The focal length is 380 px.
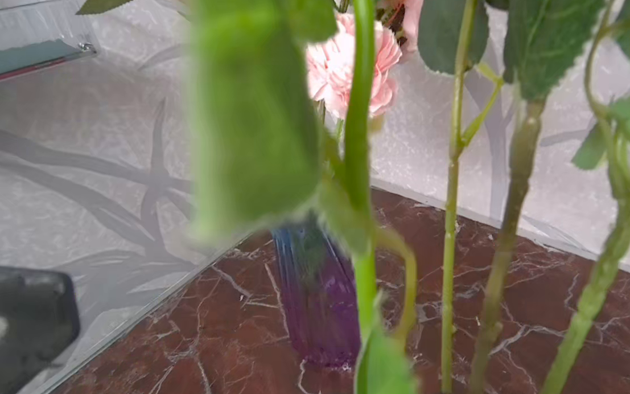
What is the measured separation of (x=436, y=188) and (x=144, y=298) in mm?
511

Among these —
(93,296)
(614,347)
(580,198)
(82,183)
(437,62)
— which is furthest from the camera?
(93,296)

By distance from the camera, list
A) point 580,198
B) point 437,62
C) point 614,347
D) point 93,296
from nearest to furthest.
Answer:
1. point 437,62
2. point 614,347
3. point 580,198
4. point 93,296

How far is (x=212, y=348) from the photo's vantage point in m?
0.521

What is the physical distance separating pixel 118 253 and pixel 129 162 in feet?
0.429

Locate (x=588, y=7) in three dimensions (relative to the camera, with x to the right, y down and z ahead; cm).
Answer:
(5.5, -3.6, 6.8)

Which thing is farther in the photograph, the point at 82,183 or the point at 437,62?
the point at 82,183

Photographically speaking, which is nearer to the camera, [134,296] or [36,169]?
[36,169]

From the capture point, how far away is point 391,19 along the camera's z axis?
305 mm

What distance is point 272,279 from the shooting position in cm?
58.7

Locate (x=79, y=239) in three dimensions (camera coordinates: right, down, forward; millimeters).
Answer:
(-317, 54, 607)

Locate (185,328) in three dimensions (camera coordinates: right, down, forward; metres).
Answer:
(-0.165, 0.164, 0.559)

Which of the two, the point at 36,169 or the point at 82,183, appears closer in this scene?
the point at 36,169

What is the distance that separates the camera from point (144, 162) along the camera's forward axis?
0.634m

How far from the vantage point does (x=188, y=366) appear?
509 millimetres

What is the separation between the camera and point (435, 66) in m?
0.137

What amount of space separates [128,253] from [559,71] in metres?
0.674

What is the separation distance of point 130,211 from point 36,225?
10.7 centimetres

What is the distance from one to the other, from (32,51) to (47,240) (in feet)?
0.784

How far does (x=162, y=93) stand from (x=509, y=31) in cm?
60.5

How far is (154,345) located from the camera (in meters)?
0.551

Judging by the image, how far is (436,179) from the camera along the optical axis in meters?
0.640

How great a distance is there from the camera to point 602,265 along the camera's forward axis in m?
0.098
